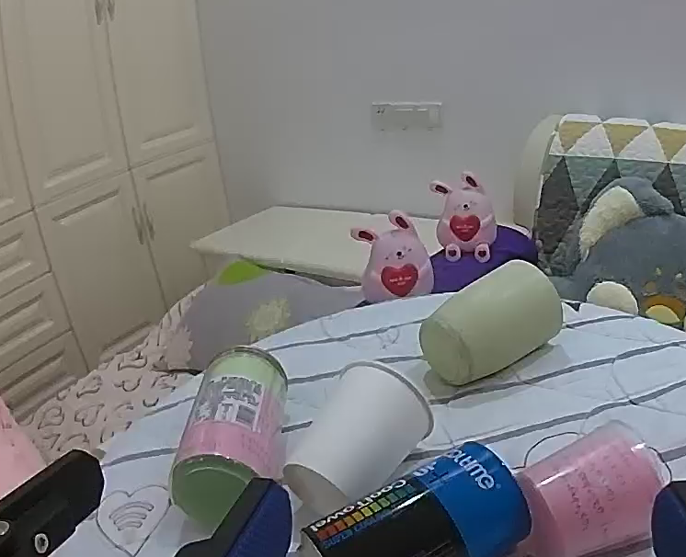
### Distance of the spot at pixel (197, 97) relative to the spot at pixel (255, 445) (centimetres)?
Approx. 195.0 centimetres

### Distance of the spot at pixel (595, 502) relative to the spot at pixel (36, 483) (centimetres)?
Approx. 24.1 centimetres

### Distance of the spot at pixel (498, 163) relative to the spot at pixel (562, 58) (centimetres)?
Approx. 32.3 centimetres

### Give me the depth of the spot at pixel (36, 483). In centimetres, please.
Approx. 12.5 centimetres

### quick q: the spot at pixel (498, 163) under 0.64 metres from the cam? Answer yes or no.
No

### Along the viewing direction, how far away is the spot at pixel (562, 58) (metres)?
Approx. 1.148 metres

